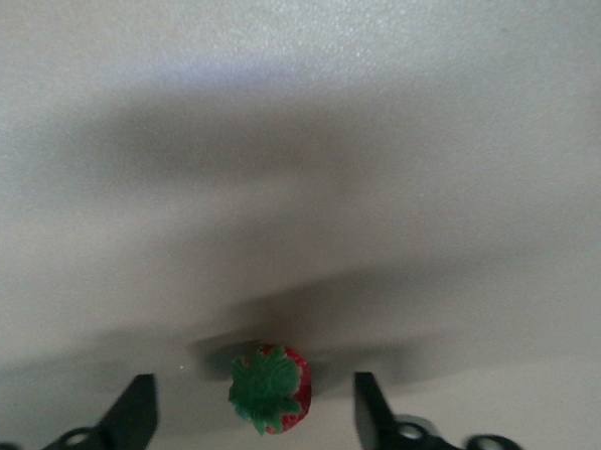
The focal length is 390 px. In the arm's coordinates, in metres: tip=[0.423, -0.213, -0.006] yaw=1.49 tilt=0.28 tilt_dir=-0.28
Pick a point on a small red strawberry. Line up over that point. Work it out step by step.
Small red strawberry: pixel (271, 392)
Spot straight below the gripper: (255, 384)
Error right in the picture ≈ 0.007 m
Error up in the picture ≈ 0.010 m (as if seen from straight overhead; perspective puts the point's pixel below the landing spot)
Picture right, in the arm's axes = (cos(yaw), sin(yaw)) = (cos(1.49), sin(1.49)) = (0.081, 0.997)
Picture up, in the arm's axes = (-sin(yaw), cos(yaw)) = (-0.997, 0.081)
Move = error right · picture right + error up · picture up = 0.007 · (0.081, 0.997) + 0.010 · (-0.997, 0.081) = (-0.009, 0.008) m
New position = tip + move = (0.423, -0.213) + (-0.009, 0.008) = (0.414, -0.205) m
Length of the move = √((-0.009)² + 0.008²) = 0.012 m
Lined up before the move (within 0.02 m)? 0.012 < 0.02, so yes
